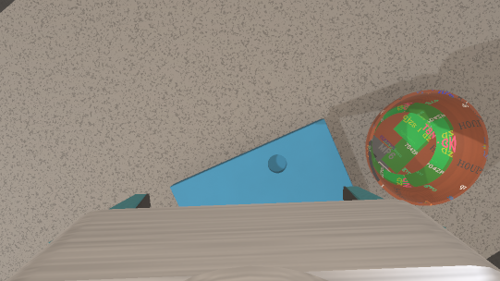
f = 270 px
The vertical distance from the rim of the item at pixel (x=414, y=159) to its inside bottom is 1.3 inches.
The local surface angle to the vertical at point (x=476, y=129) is 11°.
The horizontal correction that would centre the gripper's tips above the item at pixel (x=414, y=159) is 5.3 inches.
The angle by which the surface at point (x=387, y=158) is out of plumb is 90°.
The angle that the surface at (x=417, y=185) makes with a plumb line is 29°.
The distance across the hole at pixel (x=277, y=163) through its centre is 0.6 inches.
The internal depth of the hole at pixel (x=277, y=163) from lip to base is 0.3 inches.
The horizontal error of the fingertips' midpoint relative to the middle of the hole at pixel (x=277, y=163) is 0.9 inches.
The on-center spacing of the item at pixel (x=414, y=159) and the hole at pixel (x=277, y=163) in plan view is 4.4 inches.
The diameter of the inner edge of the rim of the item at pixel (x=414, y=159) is 3.3 inches.
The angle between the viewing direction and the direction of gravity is 6°.
